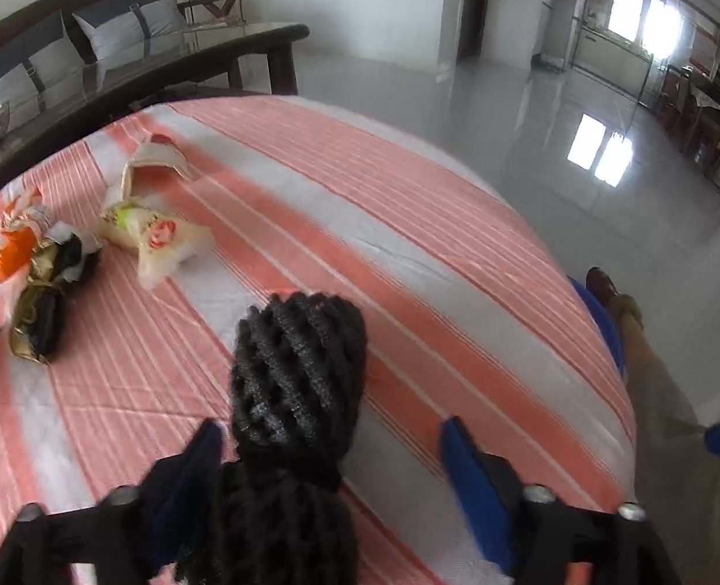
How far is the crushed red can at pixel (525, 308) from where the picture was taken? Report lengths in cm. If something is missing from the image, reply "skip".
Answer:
skip
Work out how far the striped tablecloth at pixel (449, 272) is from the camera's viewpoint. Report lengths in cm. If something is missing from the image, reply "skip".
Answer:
17.6 cm
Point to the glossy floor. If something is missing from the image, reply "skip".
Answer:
(536, 121)
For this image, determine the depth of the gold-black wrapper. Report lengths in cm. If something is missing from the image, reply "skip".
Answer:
12.2 cm
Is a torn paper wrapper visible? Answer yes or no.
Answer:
yes
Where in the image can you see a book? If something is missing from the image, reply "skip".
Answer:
skip
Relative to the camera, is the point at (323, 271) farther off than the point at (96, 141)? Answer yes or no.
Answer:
no
